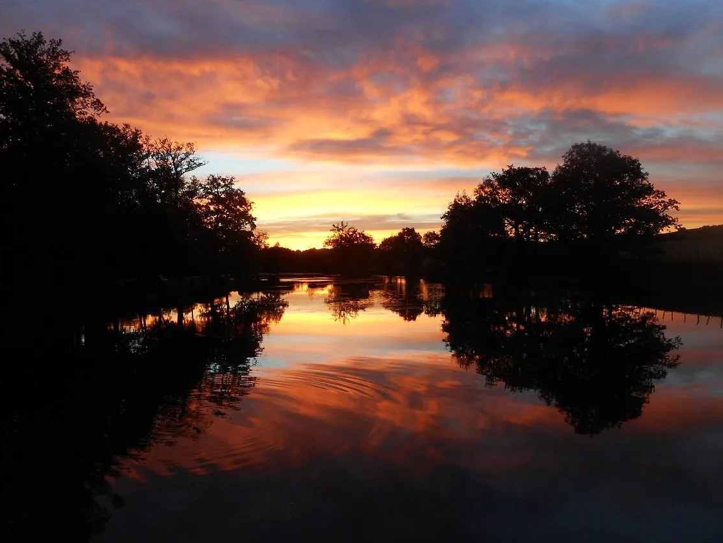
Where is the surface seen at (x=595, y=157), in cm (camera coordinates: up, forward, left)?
(1345, 6441, -2773)

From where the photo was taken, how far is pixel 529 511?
6189 millimetres

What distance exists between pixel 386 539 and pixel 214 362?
10895mm

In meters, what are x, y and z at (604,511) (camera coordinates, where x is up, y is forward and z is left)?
(-2.76, 6.21, -2.79)

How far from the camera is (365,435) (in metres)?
8.90

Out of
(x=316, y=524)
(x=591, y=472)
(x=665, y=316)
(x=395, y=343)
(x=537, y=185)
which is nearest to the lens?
(x=316, y=524)

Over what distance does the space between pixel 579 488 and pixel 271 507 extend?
3.82m

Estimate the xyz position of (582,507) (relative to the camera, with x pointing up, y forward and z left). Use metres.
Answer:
(-2.75, 6.31, -2.58)

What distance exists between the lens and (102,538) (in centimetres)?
565

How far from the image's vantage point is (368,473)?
24.0 feet

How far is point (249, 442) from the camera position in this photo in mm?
8491

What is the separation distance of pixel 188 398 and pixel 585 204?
61773mm

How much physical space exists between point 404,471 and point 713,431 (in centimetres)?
560

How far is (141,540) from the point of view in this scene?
563cm

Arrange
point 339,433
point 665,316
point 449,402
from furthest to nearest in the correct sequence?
point 665,316 > point 449,402 > point 339,433

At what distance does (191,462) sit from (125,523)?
1711 millimetres

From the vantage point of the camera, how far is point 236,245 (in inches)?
2694

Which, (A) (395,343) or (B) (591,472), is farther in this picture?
(A) (395,343)

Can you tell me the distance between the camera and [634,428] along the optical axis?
30.2 ft

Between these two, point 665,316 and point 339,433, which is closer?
point 339,433

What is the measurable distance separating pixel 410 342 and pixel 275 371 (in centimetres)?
642

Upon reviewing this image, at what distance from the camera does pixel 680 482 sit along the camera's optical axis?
7.01 m

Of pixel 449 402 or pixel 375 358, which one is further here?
pixel 375 358
